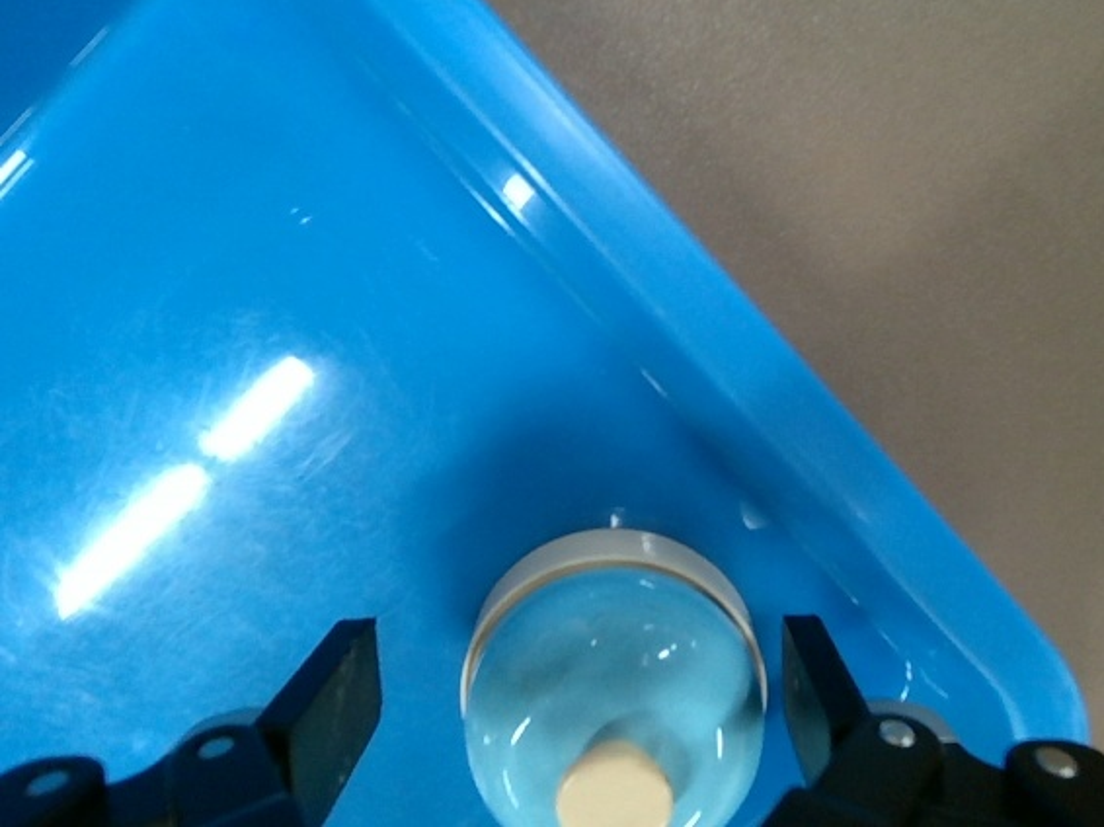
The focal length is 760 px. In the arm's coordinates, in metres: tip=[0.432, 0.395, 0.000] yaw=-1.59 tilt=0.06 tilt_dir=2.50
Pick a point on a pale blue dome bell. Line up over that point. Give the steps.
Pale blue dome bell: pixel (609, 671)
Going straight down, the gripper lands at: (578, 636)
Offset right in the picture ≈ 0.009 m
Offset up in the picture ≈ 0.008 m (measured in the arm's xy plane; from this camera angle, the point appears below the landing spot)
Picture right, in the arm's axes = (cos(yaw), sin(yaw)) = (cos(-1.59), sin(-1.59)) = (-0.019, -1.000)
Picture up, in the arm's axes = (-sin(yaw), cos(yaw)) = (1.000, -0.019)
Move = offset right × picture right + offset up × picture up = 0.009 × (-0.019, -1.000) + 0.008 × (1.000, -0.019) = (0.008, -0.009) m
Goal = tip + move = (0.432, 0.395) + (0.008, -0.009) = (0.440, 0.386) m
Length of the move = √(0.008² + (-0.009)²) = 0.012 m
Lined up already (within 0.02 m)? 0.012 < 0.02, so yes
